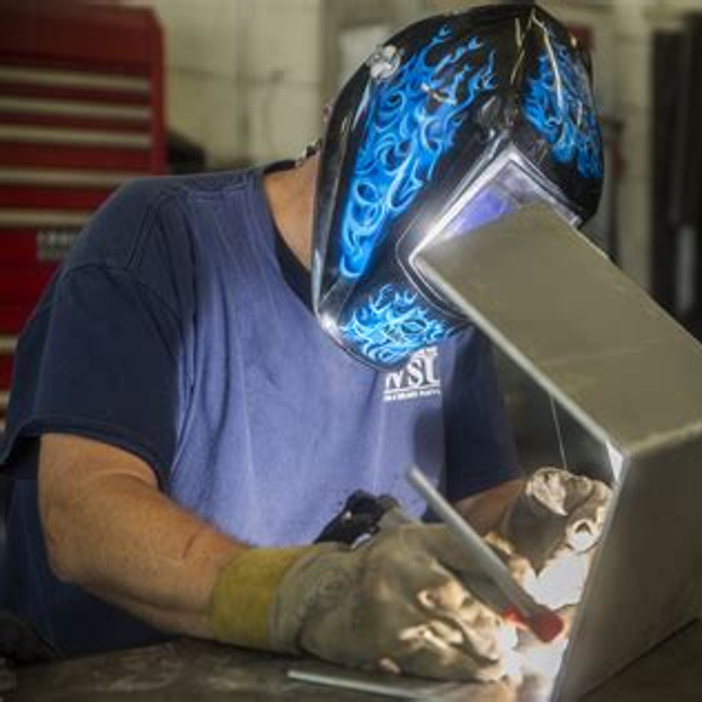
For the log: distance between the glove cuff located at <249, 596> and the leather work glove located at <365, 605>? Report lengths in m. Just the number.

0.13

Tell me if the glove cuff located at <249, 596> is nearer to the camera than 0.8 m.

no

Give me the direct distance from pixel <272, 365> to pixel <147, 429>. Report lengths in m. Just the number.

0.31

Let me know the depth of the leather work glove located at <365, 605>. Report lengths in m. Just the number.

1.66

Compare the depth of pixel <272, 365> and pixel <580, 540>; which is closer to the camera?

pixel <580, 540>

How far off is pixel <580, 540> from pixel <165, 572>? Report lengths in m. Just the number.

0.41

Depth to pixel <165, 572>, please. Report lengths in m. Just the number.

1.78

